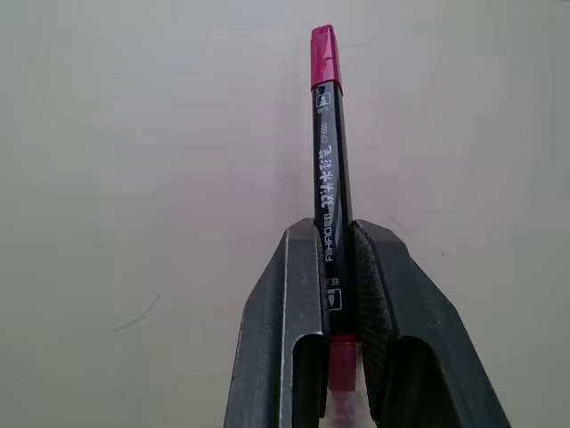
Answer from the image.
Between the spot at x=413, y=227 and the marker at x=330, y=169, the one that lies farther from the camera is the spot at x=413, y=227.
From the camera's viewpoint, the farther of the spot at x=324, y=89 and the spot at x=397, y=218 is the spot at x=397, y=218.
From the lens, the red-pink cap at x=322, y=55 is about 12 centimetres away.
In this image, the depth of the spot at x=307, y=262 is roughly 7 centimetres.
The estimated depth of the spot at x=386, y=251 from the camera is 7 centimetres.
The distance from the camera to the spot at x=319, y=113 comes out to 11 centimetres.
